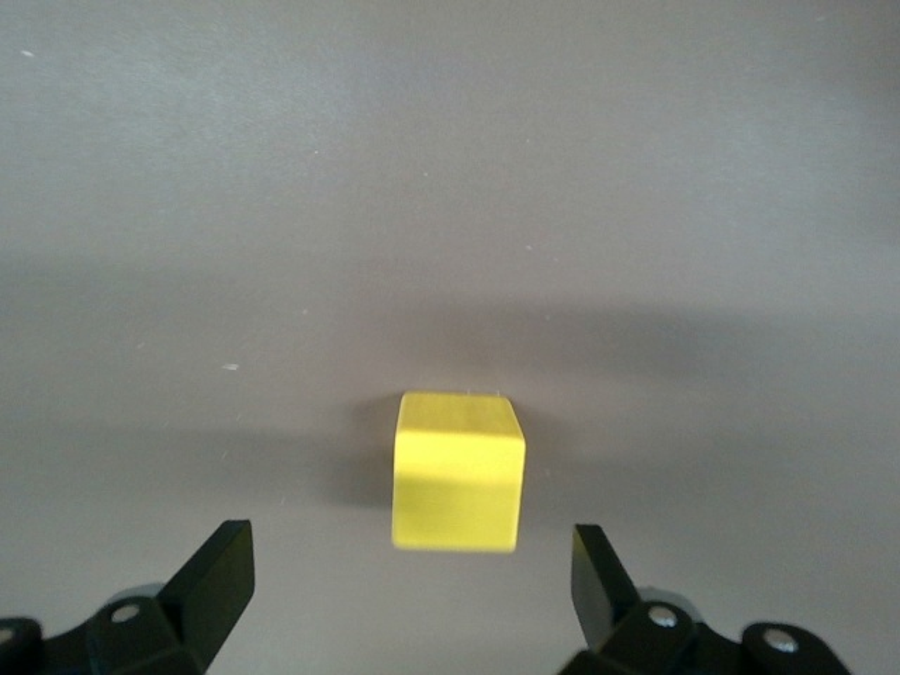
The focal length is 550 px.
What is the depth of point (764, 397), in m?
0.256
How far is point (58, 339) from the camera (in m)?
0.238
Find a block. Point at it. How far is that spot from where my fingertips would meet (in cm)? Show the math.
Where the fingertips would meet: at (417, 537), depth: about 16.4 cm
Block: at (460, 490), depth: about 20.7 cm
Ahead = object depth - fingertip depth = 20.7 - 16.4 = 4.3 cm
Right of the fingertips: about 1.3 cm
Down from the fingertips: about -0.2 cm
Distance = sqrt(ahead^2 + right^2 + down^2) = sqrt(4.3^2 + 1.3^2 + (-0.2)^2) = 4.5 cm
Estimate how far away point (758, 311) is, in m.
0.247
